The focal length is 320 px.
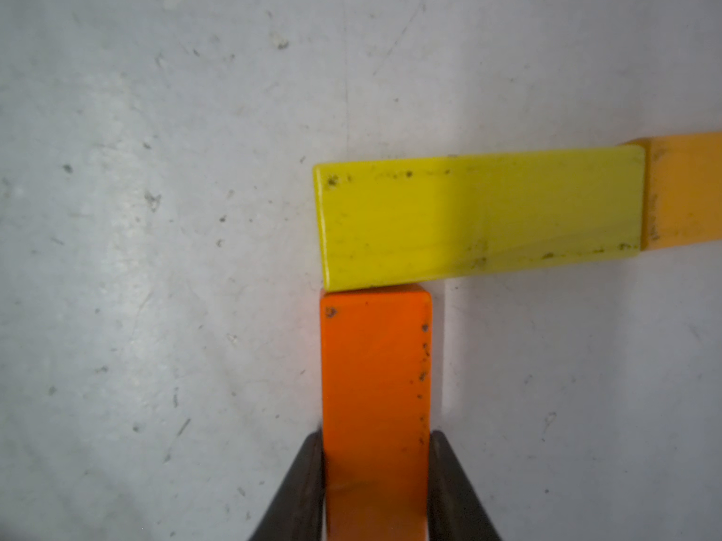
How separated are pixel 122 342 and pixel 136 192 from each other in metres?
0.037

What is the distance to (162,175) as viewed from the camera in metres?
0.082

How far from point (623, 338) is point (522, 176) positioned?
0.071 m

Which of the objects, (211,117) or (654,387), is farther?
(654,387)

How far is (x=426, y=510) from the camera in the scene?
0.086 m

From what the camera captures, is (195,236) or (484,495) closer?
(195,236)

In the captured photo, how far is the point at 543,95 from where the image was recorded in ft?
0.293

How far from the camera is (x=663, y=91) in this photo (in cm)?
9.3

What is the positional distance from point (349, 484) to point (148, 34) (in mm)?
115

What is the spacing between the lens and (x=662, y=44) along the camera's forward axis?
0.298 ft

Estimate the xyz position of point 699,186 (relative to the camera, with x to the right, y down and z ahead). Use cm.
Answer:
(9.4, -2.2, 8.3)

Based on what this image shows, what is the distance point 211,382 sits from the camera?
91 millimetres

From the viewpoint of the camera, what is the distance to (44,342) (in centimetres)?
8.4

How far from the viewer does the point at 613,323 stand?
4.05 inches

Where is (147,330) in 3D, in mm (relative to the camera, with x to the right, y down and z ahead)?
(-56, 15, 87)

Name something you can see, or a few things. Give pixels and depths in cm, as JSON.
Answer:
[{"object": "orange block", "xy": [376, 378], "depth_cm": 8.0}, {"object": "yellow block", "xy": [478, 222], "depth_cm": 7.8}]

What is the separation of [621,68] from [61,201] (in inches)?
6.15
